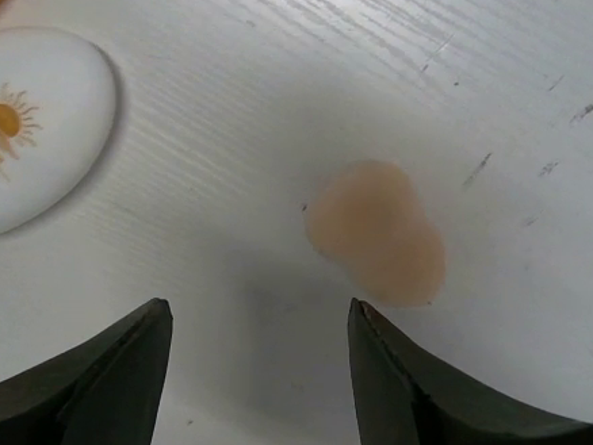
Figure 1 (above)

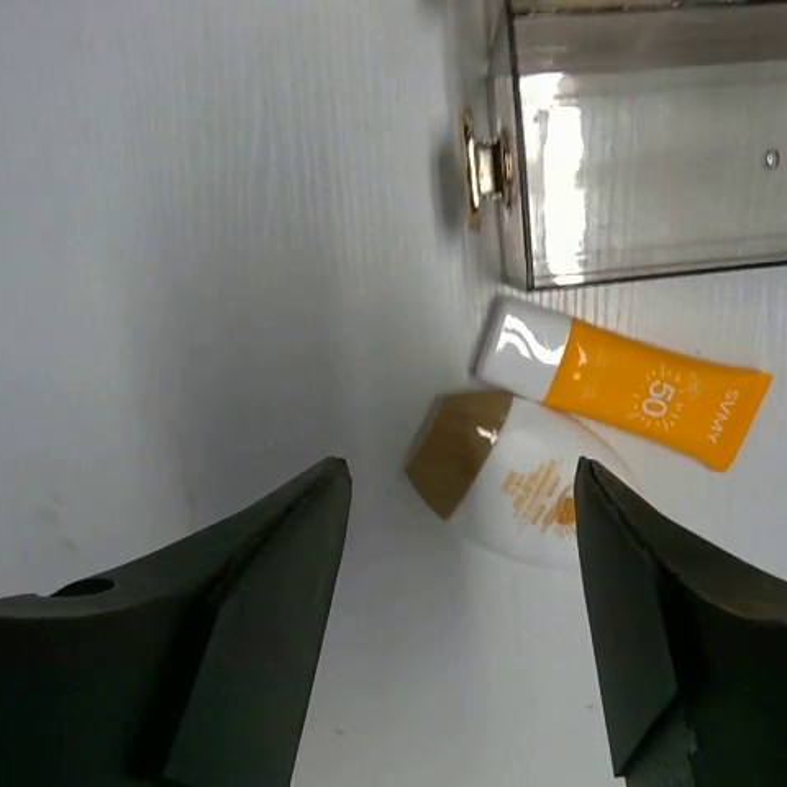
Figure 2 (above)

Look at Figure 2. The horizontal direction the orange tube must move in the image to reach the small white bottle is left.
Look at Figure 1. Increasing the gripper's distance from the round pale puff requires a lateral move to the left.
